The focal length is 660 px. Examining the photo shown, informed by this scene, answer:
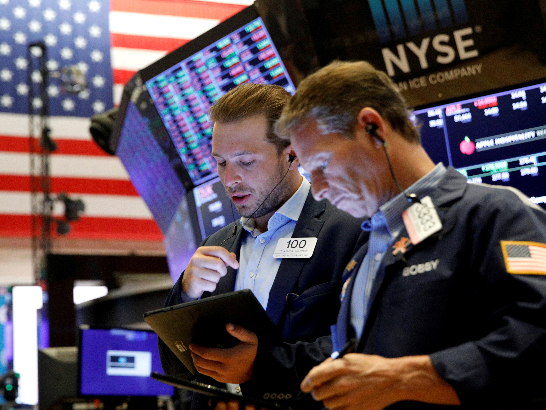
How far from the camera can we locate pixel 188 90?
379 cm

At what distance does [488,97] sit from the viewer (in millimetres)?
2978

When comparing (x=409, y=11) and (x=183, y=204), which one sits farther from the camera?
(x=183, y=204)

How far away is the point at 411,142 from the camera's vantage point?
142 cm

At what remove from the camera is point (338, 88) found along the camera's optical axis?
139cm

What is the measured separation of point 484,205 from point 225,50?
2.50 metres

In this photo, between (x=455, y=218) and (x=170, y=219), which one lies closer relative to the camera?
(x=455, y=218)

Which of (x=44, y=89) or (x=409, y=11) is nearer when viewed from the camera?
(x=409, y=11)

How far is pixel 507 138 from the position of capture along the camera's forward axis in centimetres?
295

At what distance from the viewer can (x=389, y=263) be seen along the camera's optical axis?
4.29ft

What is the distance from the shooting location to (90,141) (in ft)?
30.9

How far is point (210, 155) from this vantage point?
3.83m

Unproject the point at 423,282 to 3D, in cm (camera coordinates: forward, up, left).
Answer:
(124, -14, -28)

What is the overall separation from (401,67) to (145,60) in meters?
6.30

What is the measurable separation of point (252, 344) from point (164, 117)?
2579mm

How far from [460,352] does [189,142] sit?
9.66 feet

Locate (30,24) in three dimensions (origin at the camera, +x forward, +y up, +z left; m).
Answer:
(9.18, 2.54, 3.42)

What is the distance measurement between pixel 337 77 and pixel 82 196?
8.42m

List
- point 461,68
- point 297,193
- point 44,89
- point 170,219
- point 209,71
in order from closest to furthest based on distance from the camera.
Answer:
point 297,193, point 461,68, point 209,71, point 170,219, point 44,89

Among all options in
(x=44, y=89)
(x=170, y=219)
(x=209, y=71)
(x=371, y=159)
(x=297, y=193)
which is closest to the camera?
(x=371, y=159)

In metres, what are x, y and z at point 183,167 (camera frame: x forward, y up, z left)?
(3.97, 0.22, 0.54)

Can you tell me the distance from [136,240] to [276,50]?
7.50 metres

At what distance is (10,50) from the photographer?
361 inches
